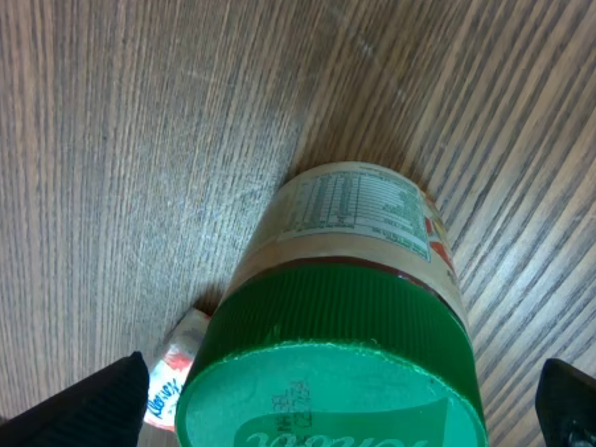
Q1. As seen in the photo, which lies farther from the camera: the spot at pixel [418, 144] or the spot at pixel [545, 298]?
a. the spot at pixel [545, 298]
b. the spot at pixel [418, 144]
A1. a. the spot at pixel [545, 298]

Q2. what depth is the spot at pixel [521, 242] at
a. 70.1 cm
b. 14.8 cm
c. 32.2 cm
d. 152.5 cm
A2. b. 14.8 cm

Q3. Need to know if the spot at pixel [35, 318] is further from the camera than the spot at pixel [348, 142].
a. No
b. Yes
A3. b. Yes

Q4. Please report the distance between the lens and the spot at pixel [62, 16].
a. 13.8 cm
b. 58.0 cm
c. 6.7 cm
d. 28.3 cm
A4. a. 13.8 cm

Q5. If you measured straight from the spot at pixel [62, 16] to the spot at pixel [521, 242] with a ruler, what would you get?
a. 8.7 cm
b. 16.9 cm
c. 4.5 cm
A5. b. 16.9 cm

